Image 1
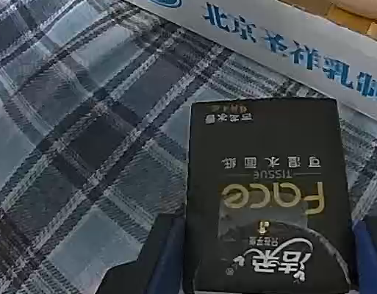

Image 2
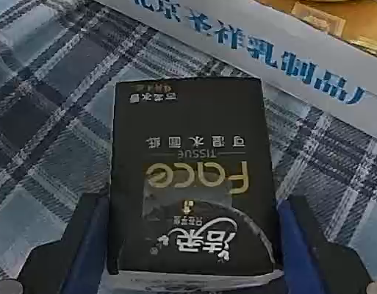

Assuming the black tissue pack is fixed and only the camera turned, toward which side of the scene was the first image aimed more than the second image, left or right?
left

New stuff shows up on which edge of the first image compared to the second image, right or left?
left

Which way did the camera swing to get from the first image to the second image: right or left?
right

